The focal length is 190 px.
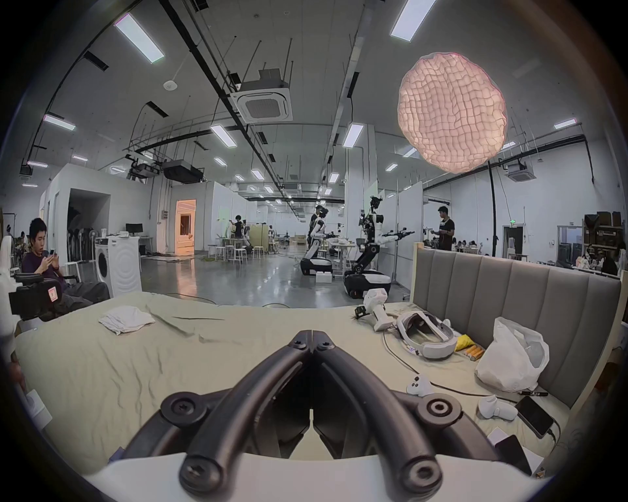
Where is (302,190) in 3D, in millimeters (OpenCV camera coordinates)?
(-507, -2510, 7404)

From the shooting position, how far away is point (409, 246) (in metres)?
2.841

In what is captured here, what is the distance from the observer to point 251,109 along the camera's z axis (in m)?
2.655

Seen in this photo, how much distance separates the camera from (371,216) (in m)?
2.590

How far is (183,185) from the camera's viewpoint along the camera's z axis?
6.013 meters

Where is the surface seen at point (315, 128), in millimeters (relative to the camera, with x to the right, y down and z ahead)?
(28, -4278, 5565)

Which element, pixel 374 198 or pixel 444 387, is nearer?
pixel 444 387

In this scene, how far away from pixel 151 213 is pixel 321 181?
22.801 feet

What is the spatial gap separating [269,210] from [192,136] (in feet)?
12.834

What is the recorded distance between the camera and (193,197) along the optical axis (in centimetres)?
615.4

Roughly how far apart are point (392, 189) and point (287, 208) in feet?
13.959

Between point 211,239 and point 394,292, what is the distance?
249.16 inches

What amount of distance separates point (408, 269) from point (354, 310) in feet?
7.599

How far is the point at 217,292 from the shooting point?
259.5 centimetres

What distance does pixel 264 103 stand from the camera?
252.5 cm

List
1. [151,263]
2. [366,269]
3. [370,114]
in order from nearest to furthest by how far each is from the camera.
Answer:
[366,269]
[151,263]
[370,114]

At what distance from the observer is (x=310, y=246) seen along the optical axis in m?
4.238

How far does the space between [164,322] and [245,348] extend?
17.59 inches

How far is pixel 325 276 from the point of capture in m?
3.552

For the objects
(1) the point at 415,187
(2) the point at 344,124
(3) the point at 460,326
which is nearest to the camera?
(3) the point at 460,326

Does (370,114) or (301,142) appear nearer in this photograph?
(370,114)

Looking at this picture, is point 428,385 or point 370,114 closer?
point 428,385

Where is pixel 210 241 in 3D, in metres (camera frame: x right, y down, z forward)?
(-3.954, -0.367, 6.340)
